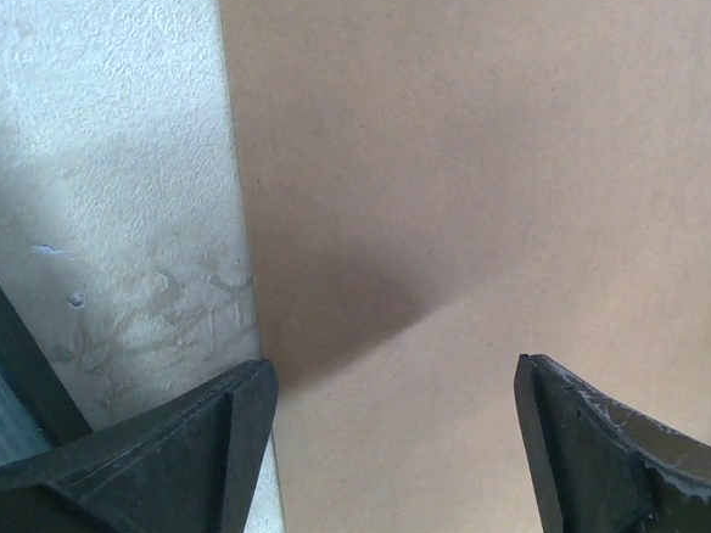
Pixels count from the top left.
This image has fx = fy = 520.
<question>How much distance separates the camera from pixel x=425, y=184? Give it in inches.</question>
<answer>It's roughly 6.4in from the lens.</answer>
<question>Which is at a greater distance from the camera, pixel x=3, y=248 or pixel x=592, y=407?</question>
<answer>That's pixel x=3, y=248.</answer>
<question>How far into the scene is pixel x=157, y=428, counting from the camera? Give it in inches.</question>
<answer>About 3.8in.</answer>
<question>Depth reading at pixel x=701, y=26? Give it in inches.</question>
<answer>It's roughly 7.6in from the lens.</answer>
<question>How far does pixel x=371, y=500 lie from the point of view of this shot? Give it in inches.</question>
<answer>7.0in from the camera.</answer>
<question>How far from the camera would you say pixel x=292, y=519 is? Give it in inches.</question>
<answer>About 6.6in from the camera.</answer>
